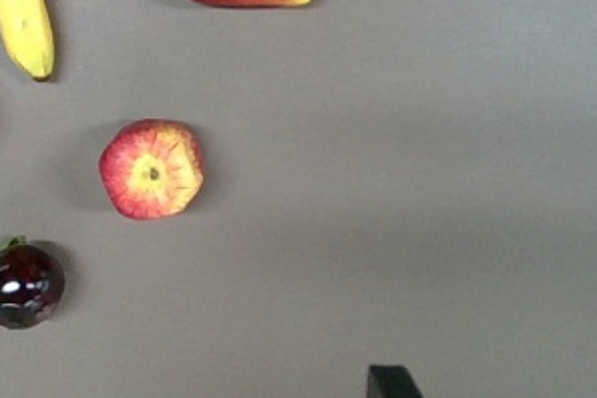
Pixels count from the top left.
If this photo were mirrored left-to-right, would the red-and-yellow apple located at 149,163 appear on the left or right of the small dark fruit located at 21,278?
A) left
B) right
A)
If you had to point to where the red-and-yellow apple located at 149,163 is, would you point left or right of centre?
A) left
B) right
A)
With y measured upward from the image's bottom edge, which of the red-and-yellow apple located at 149,163 or the small dark fruit located at 21,278 comes first when sorting by y ascending?
A) the red-and-yellow apple
B) the small dark fruit
B)
Suppose a haze effect is added that grows stronger toward the top of the picture; which of the small dark fruit located at 21,278 or the red-and-yellow apple located at 149,163 looks hazier?
A) the small dark fruit
B) the red-and-yellow apple
B)
